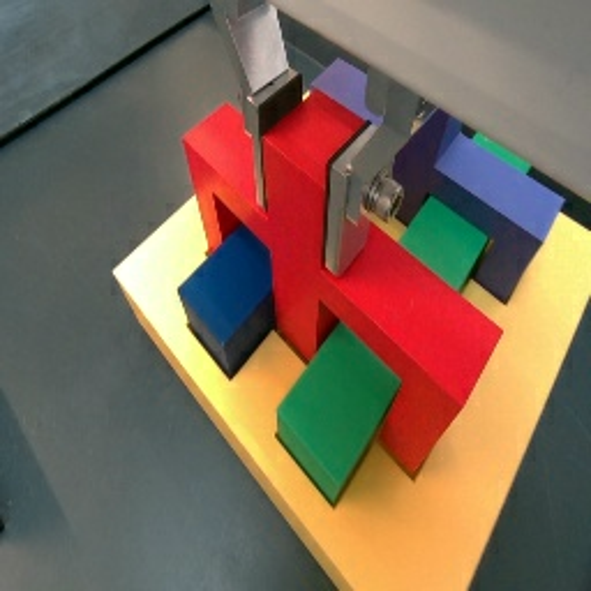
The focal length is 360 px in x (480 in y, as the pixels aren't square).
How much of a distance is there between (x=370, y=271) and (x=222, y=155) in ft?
0.275

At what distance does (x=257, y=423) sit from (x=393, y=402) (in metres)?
0.072

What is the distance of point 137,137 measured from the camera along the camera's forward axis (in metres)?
0.363

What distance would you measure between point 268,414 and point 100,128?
0.313 metres

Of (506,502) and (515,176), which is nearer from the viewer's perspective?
(515,176)

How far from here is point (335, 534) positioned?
0.166 m

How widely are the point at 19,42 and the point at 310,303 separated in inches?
15.60

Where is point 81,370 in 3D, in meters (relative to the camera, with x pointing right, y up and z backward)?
(-0.150, -0.041, -0.260)

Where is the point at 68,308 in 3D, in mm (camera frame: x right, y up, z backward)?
(-174, -8, -281)

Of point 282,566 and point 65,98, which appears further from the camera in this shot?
point 65,98

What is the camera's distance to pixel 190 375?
0.200 metres

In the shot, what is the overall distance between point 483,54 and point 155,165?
0.334 m

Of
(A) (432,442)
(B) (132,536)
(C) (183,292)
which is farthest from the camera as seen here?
(B) (132,536)

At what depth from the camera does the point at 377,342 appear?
0.138 m

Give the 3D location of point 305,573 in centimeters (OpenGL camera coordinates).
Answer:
(1.0, -12.1, -20.6)

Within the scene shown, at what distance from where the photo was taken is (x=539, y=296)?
21.7 centimetres

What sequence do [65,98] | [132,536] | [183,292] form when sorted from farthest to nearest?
[65,98], [132,536], [183,292]

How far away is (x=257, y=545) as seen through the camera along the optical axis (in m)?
0.212

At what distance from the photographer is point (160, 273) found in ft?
0.747

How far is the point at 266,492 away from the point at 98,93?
369 mm

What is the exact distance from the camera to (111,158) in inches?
13.84

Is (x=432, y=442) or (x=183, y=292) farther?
(x=183, y=292)

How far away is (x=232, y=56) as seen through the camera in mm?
122
